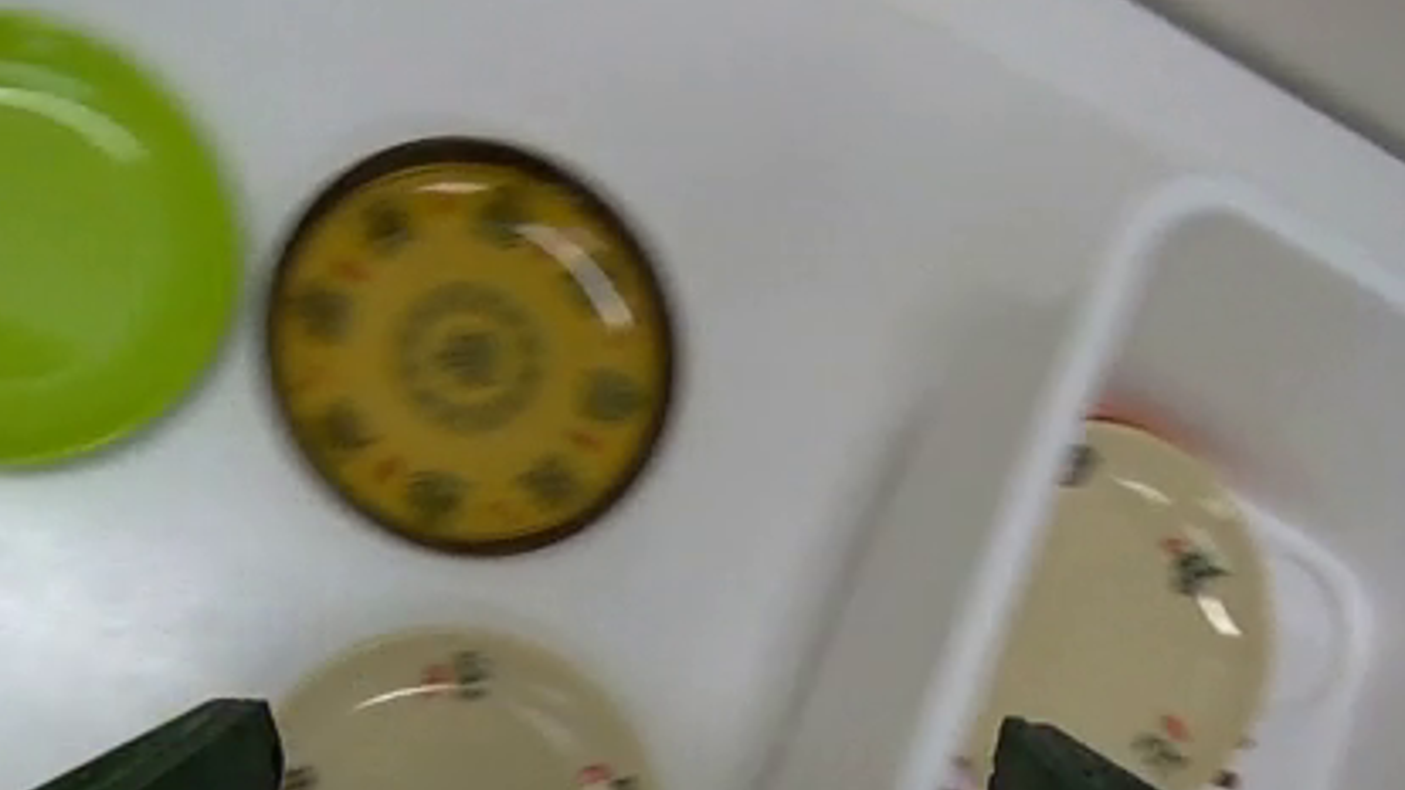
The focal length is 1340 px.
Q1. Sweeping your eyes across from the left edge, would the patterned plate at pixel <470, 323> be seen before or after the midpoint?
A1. before

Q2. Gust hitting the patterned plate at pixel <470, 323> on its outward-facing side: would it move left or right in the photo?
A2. right

